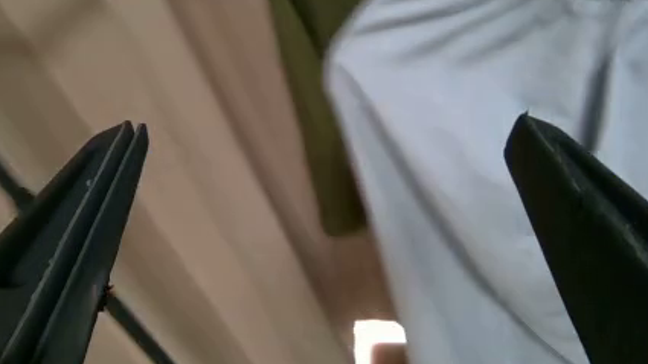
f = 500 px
What distance is point (316, 282) from the camera at?
A: 1.671 m
B: 0.565 m
C: 0.972 m
D: 0.329 m
Answer: C
What's the camera depth reading for point (12, 145)?
A: 0.602 m
B: 0.411 m
Answer: A
depth check: point (252, 40) vs point (218, 287), which is farther
A: point (252, 40)
B: point (218, 287)
Answer: B
Compute the depth of point (263, 119) in camera coordinates.
A: 0.385 m
B: 0.805 m
Answer: B
Let me know the depth of point (247, 326).
A: 0.426 m
B: 0.677 m
C: 1.074 m
Answer: C
Work out how far point (237, 217) is from the camera's viewpoint.
A: 1.386 m
B: 0.772 m
Answer: B
Give me the direct distance from point (247, 326) to point (252, 40).
A: 0.942 m
B: 0.639 m
C: 0.433 m
D: 1.390 m
Answer: B
